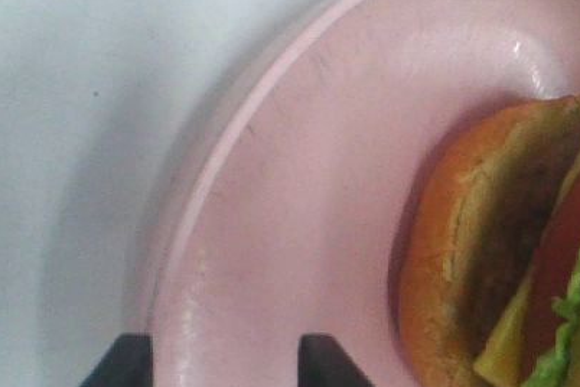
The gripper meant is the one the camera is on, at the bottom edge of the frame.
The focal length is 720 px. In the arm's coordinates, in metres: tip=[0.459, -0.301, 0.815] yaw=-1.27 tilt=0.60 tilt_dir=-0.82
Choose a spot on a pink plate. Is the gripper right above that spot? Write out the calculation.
Pink plate: at (315, 211)
Going straight down, the gripper lands at: (101, 310)
Offset right in the picture ≈ 0.054 m
Offset up in the picture ≈ 0.020 m
Picture right, in the arm's axes = (cos(yaw), sin(yaw)) = (cos(-1.27), sin(-1.27)) = (0.296, -0.955)
Picture up, in the arm's axes = (-sin(yaw), cos(yaw)) = (0.955, 0.296)
Move = offset right × picture right + offset up × picture up = 0.054 × (0.296, -0.955) + 0.020 × (0.955, 0.296) = (0.035, -0.046) m
Target = tip + move = (0.459, -0.301) + (0.035, -0.046) = (0.494, -0.347) m
Length of the move = √(0.035² + (-0.046)²) = 0.058 m
Lined up (within 0.02 m)? 0.058 ≥ 0.02, so no
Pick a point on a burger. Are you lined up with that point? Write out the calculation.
Burger: at (566, 342)
Going straight down, the gripper lands at: (101, 310)
Offset right in the picture ≈ 0.076 m
Offset up in the picture ≈ -0.003 m
Picture right, in the arm's axes = (cos(yaw), sin(yaw)) = (cos(-1.27), sin(-1.27)) = (0.296, -0.955)
Picture up, in the arm's axes = (-sin(yaw), cos(yaw)) = (0.955, 0.296)
Move = offset right × picture right + offset up × picture up = 0.076 × (0.296, -0.955) + (-0.003) × (0.955, 0.296) = (0.020, -0.073) m
Target = tip + move = (0.459, -0.301) + (0.020, -0.073) = (0.479, -0.374) m
Length of the move = √(0.020² + (-0.073)²) = 0.076 m
Lined up (within 0.02 m)? 0.076 ≥ 0.02, so no
